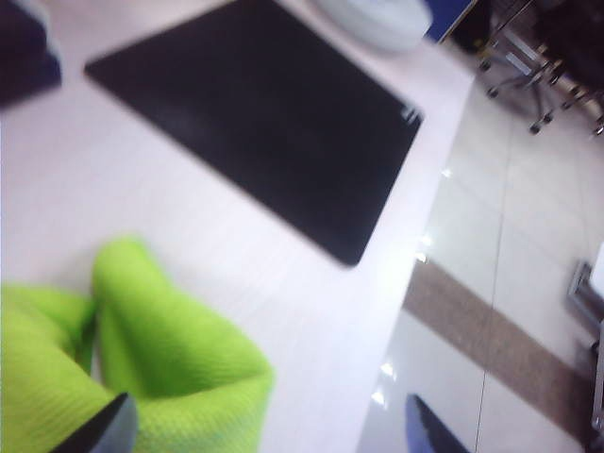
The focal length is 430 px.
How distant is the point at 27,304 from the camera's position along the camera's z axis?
0.675 ft

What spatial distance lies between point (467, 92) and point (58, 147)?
608 millimetres

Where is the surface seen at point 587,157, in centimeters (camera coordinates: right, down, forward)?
(209.0, -53.2, 324.3)

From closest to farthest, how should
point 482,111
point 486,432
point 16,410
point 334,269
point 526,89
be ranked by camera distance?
1. point 16,410
2. point 334,269
3. point 486,432
4. point 482,111
5. point 526,89

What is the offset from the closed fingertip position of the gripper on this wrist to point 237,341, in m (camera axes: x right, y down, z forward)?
(-0.028, 0.020, 0.125)

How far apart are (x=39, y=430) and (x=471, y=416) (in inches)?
55.39

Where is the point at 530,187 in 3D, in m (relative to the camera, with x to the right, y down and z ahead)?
(1.261, -0.230, 2.460)

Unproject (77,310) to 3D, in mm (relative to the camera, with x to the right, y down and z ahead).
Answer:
(-120, 43, 223)

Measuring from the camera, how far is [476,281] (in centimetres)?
171.7

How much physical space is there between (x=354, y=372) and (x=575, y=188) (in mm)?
3020

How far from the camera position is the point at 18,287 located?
21.7 centimetres

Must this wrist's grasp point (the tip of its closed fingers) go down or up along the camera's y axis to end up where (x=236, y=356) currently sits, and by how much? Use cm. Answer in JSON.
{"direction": "down", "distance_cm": 2.5}

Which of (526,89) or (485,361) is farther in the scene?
(526,89)

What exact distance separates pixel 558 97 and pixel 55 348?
4372 mm

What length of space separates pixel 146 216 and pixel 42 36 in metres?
0.14

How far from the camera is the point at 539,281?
6.388ft

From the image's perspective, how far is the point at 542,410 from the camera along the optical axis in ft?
4.91

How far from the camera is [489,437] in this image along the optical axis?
4.316 feet

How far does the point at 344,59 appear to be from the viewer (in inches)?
21.58

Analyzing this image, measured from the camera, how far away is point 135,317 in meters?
0.22

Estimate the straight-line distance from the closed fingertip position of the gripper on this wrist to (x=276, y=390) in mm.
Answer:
184

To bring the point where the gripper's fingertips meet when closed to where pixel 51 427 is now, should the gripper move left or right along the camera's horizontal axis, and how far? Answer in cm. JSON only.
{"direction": "left", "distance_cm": 8.5}

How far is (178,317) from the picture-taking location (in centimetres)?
21.8

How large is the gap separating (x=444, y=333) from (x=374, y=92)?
1136mm

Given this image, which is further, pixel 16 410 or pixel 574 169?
pixel 574 169

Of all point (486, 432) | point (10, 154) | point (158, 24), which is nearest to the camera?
point (10, 154)

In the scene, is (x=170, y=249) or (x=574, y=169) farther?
(x=574, y=169)
